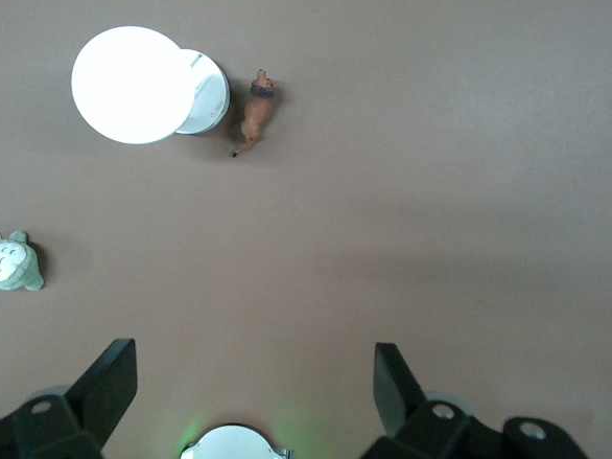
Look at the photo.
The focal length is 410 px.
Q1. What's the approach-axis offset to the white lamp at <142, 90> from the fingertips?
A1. 24.6 centimetres

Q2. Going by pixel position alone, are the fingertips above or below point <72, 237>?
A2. below

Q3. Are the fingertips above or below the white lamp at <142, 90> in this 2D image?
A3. below

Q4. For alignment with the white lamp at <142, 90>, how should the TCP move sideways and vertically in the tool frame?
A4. 12.6 centimetres left and 16.1 centimetres up

